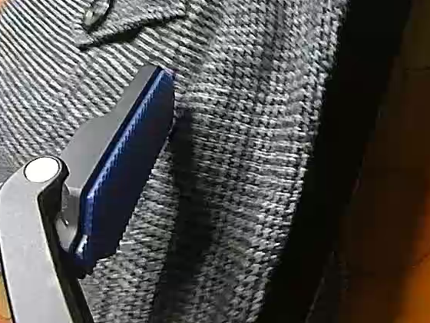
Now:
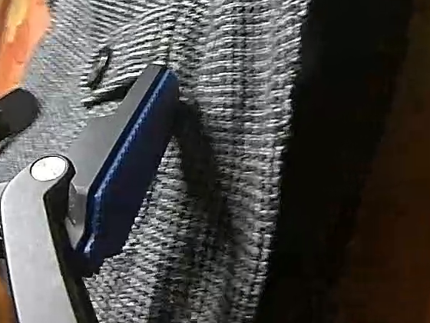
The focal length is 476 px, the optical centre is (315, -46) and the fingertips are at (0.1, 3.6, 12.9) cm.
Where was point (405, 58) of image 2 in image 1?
[404, 34]
